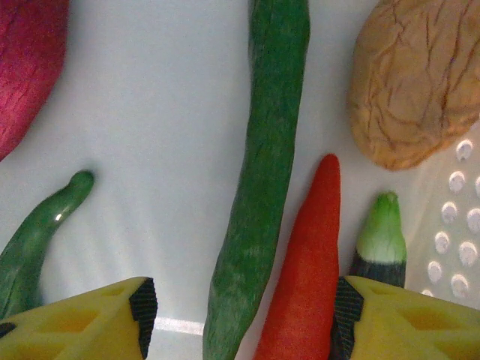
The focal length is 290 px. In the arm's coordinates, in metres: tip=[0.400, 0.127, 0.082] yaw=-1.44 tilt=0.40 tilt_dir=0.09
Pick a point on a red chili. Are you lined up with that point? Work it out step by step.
Red chili: at (307, 262)
Going straight down, the gripper lands at: (243, 255)
Error right in the picture ~ 0.030 m
Error up in the picture ~ -0.006 m
Picture right, in the arm's axes = (cos(yaw), sin(yaw)) = (cos(-1.44), sin(-1.44)) = (0.130, -0.991)
Picture up, in the arm's axes = (-sin(yaw), cos(yaw)) = (0.991, 0.130)
Move = error right * picture right + error up * picture up = 0.030 * (0.130, -0.991) + (-0.006) * (0.991, 0.130) = (-0.002, -0.031) m
New position = tip + move = (0.400, 0.127) + (-0.002, -0.031) = (0.398, 0.096) m
Distance to move = sqrt((-0.002)**2 + (-0.031)**2) = 0.031 m
Lined up (within 0.02 m)? 0.031 >= 0.02, so no
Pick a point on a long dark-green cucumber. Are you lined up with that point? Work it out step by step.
Long dark-green cucumber: at (262, 188)
Going straight down, the gripper lands at: (243, 255)
Error right in the picture ~ 0.008 m
Error up in the picture ~ 0.030 m
Picture right, in the arm's axes = (cos(yaw), sin(yaw)) = (cos(-1.44), sin(-1.44)) = (0.130, -0.991)
Picture up, in the arm's axes = (-sin(yaw), cos(yaw)) = (0.991, 0.130)
Move = error right * picture right + error up * picture up = 0.008 * (0.130, -0.991) + 0.030 * (0.991, 0.130) = (0.031, -0.004) m
New position = tip + move = (0.400, 0.127) + (0.031, -0.004) = (0.431, 0.123) m
Distance to move = sqrt(0.031**2 + (-0.004)**2) = 0.031 m
Lined up (within 0.02 m)? 0.031 >= 0.02, so no
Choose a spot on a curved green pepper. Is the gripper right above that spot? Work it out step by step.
Curved green pepper: at (37, 226)
Going straight down, the gripper lands at: (243, 255)
Error right in the picture ~ -0.101 m
Error up in the picture ~ 0.011 m
Picture right, in the arm's axes = (cos(yaw), sin(yaw)) = (cos(-1.44), sin(-1.44)) = (0.130, -0.991)
Picture up, in the arm's axes = (-sin(yaw), cos(yaw)) = (0.991, 0.130)
Move = error right * picture right + error up * picture up = -0.101 * (0.130, -0.991) + 0.011 * (0.991, 0.130) = (-0.002, 0.102) m
New position = tip + move = (0.400, 0.127) + (-0.002, 0.102) = (0.398, 0.229) m
Distance to move = sqrt((-0.002)**2 + 0.102**2) = 0.102 m
Lined up (within 0.02 m)? 0.102 >= 0.02, so no
